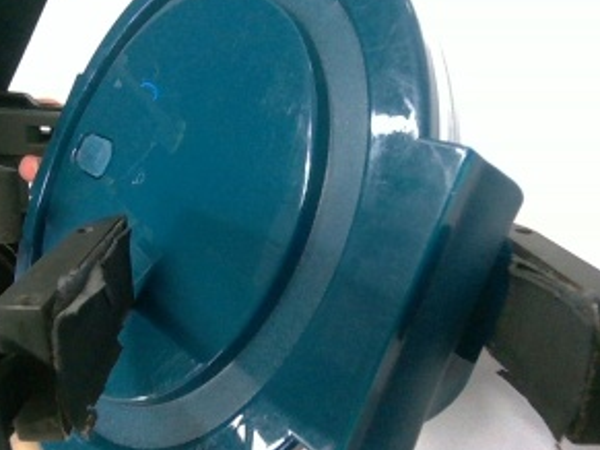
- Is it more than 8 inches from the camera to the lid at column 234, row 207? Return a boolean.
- False
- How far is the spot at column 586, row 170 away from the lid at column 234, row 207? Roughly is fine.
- 4 inches or so.
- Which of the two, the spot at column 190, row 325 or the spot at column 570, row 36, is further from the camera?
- The spot at column 570, row 36 is more distant.
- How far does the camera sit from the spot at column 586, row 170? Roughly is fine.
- The spot at column 586, row 170 sits about 5 inches away.
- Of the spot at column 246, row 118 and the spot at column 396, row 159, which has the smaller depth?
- It looks like the spot at column 396, row 159 is nearer.
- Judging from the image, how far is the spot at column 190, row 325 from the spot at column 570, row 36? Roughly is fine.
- My estimate is 5 inches.
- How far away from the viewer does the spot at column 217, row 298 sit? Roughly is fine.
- Depth: 3 inches.
